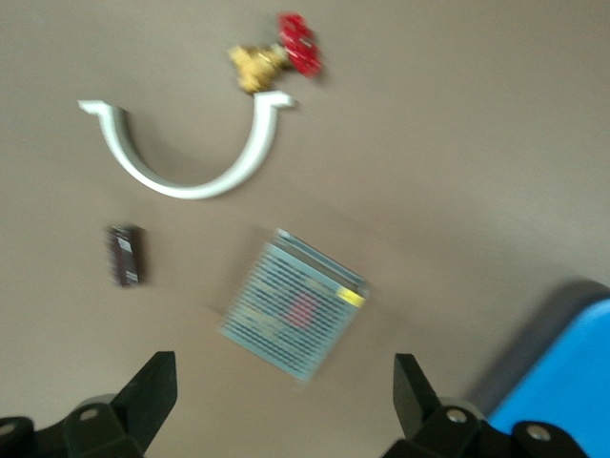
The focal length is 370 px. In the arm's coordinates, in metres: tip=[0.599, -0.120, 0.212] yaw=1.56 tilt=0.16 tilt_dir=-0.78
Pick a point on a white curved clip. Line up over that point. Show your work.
White curved clip: at (191, 192)
Where the gripper would land: (321, 252)
Offset right in the picture ≈ -0.124 m
Offset up in the picture ≈ 0.064 m
Picture right, in the arm's axes = (cos(yaw), sin(yaw)) = (cos(1.56), sin(1.56)) = (0.011, 1.000)
Picture up, in the arm's axes = (-sin(yaw), cos(yaw)) = (-1.000, 0.011)
Move = offset right × picture right + offset up × picture up = -0.124 × (0.011, 1.000) + 0.064 × (-1.000, 0.011) = (-0.065, -0.123) m
Target = tip + move = (0.599, -0.120) + (-0.065, -0.123) = (0.534, -0.243) m
Distance to move = √((-0.065)² + (-0.123)²) = 0.139 m
Lined up before the move (within 0.02 m)? 0.139 ≥ 0.02, so no
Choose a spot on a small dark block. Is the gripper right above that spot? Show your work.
Small dark block: at (127, 255)
Where the gripper would land: (321, 252)
Offset right in the picture ≈ -0.199 m
Offset up in the picture ≈ -0.001 m
Picture right, in the arm's axes = (cos(yaw), sin(yaw)) = (cos(1.56), sin(1.56)) = (0.011, 1.000)
Picture up, in the arm's axes = (-sin(yaw), cos(yaw)) = (-1.000, 0.011)
Move = offset right × picture right + offset up × picture up = -0.199 × (0.011, 1.000) + (-0.001) × (-1.000, 0.011) = (-0.001, -0.199) m
Target = tip + move = (0.599, -0.120) + (-0.001, -0.199) = (0.598, -0.319) m
Distance to move = √((-0.001)² + (-0.199)²) = 0.199 m
Lined up (within 0.02 m)? 0.199 ≥ 0.02, so no
